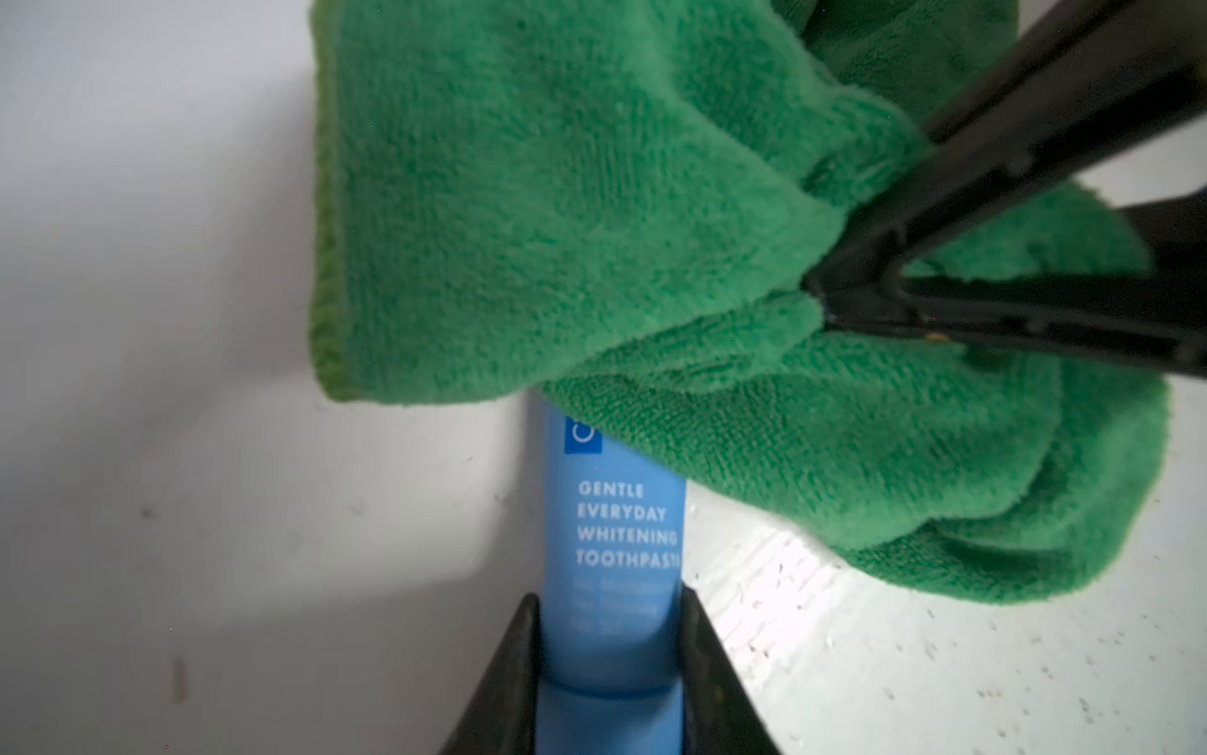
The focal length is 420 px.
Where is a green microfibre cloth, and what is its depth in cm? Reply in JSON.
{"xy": [593, 174], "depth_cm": 6.1}
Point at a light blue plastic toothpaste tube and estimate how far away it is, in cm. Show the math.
Pixel: (610, 693)
Edge pixels: (544, 581), (681, 585)
Span in the image = √((681 - 544)² + (585 - 581)²) = 137 px
Physical span ≈ 2.7 cm
Depth = focal length · physical span / span in the image = 420 · 2.7 / 137 = 8.3 cm
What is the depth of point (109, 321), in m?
0.095
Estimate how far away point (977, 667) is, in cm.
11.0
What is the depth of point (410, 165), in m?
0.058
